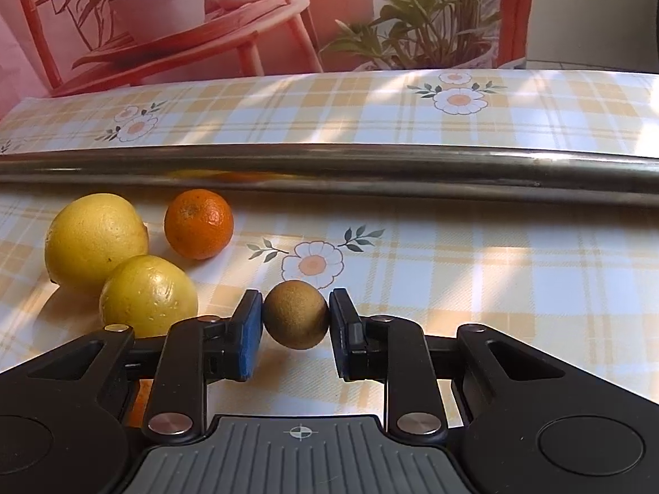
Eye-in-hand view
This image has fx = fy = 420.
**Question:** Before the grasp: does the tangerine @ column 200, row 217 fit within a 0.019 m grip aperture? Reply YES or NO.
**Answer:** NO

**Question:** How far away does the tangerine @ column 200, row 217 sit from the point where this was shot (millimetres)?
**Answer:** 210 mm

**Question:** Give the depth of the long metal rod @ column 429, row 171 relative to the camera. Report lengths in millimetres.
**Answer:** 202 mm

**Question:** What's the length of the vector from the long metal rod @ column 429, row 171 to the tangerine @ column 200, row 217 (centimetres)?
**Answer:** 11.7 cm

